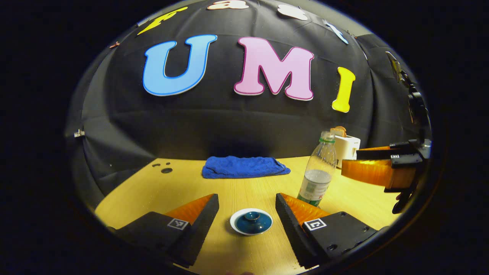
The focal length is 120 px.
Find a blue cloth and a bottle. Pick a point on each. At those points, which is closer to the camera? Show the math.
Blue cloth: at (230, 167), depth ≈ 49.9 cm
Bottle: at (321, 163), depth ≈ 18.9 cm
Compare the depths: 18.9 < 49.9
Closer: bottle
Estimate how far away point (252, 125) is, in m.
0.52
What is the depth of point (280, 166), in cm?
47.4
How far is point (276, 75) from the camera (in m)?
0.43
